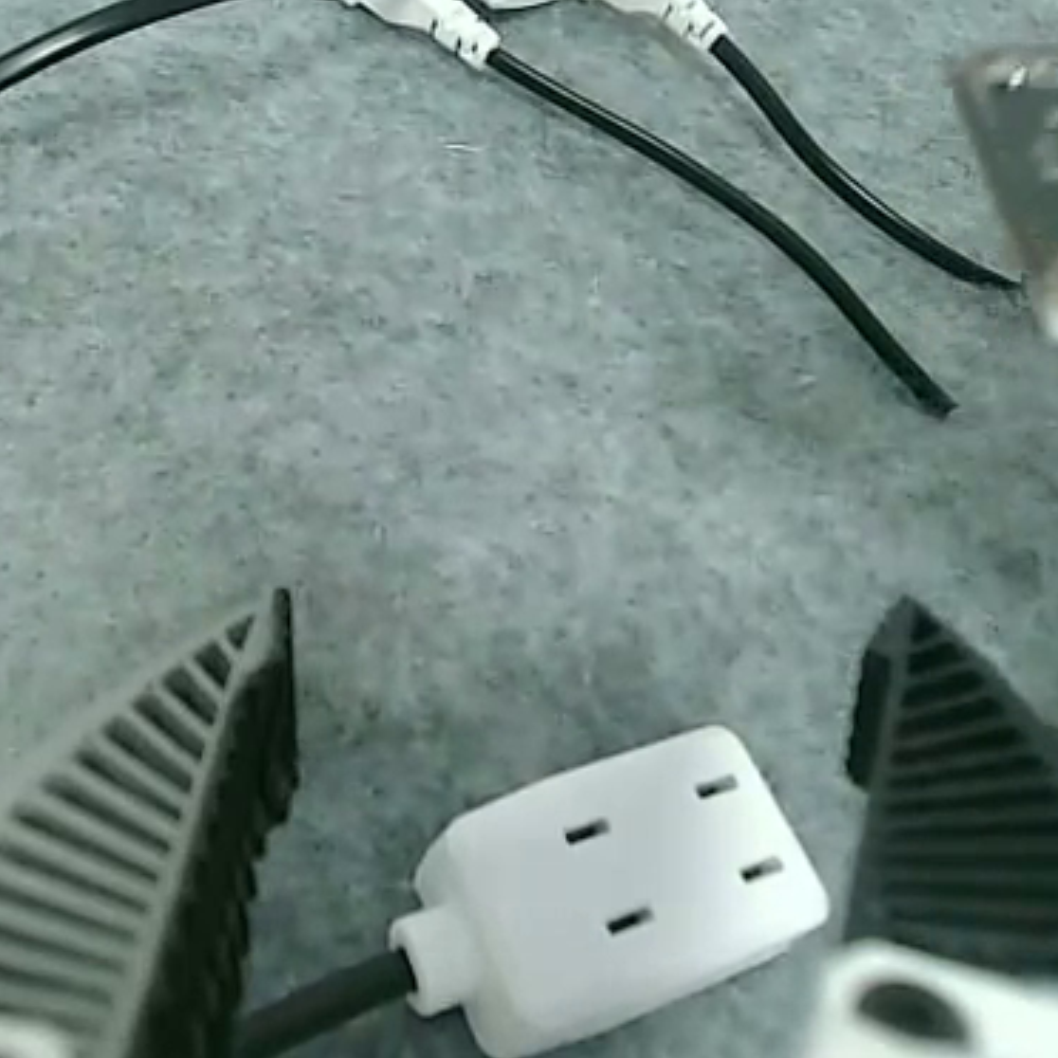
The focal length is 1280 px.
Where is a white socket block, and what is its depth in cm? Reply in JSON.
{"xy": [615, 885], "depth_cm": 16.7}
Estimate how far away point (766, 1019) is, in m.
0.18
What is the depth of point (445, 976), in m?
0.16
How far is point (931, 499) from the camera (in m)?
0.25
